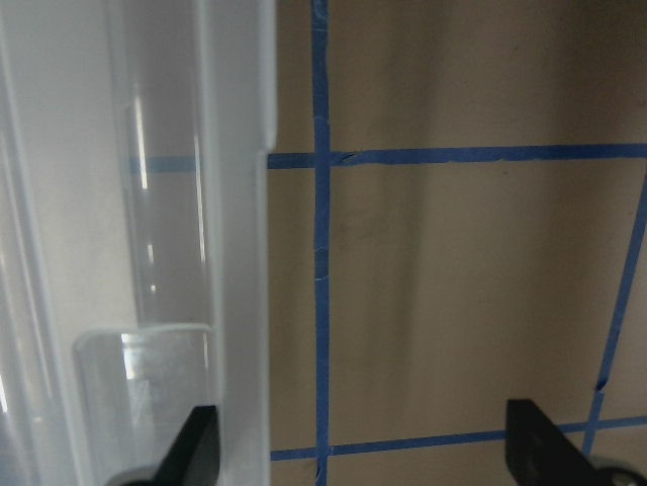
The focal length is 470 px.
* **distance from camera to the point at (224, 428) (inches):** 14.3
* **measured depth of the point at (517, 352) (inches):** 14.8
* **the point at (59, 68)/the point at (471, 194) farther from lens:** point at (471, 194)
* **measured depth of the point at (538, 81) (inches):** 12.0
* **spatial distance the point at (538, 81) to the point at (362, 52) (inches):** 4.6
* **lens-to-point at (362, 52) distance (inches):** 11.2
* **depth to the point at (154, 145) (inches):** 11.3
